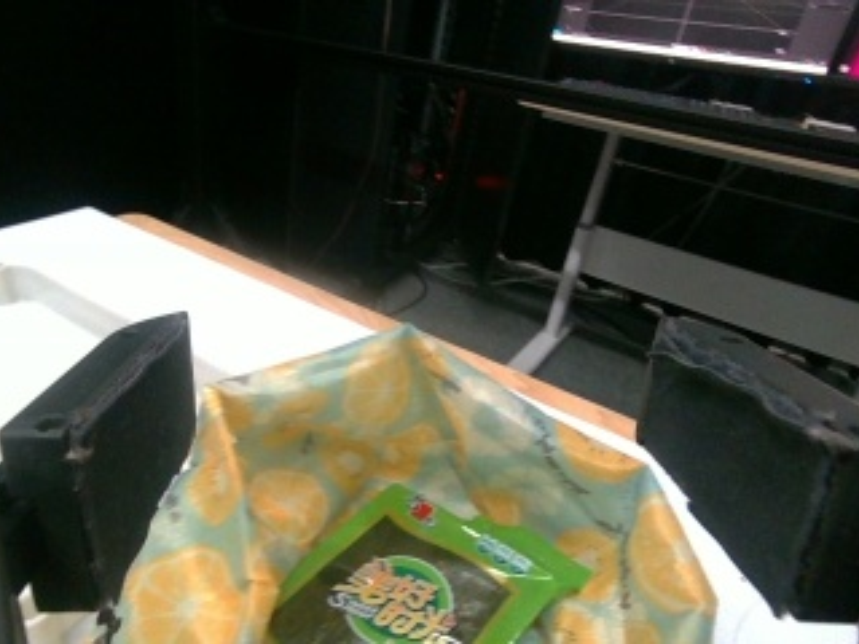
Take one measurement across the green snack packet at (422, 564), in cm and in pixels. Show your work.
Actual size ≈ 14.1 cm
Endpoints: (299, 564), (578, 564)
Size in the image = 578 - 299 = 279 px
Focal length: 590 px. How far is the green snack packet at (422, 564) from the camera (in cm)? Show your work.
Distance from the camera = focal length * actual size / size in the image = 590 * 14.1 / 279 = 29.8 cm
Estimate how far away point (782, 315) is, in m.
1.593
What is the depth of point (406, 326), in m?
0.301
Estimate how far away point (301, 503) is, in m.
0.308
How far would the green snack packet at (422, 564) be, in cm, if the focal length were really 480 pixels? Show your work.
Distance from the camera = focal length * actual size / size in the image = 480 * 14.1 / 279 = 24.3 cm
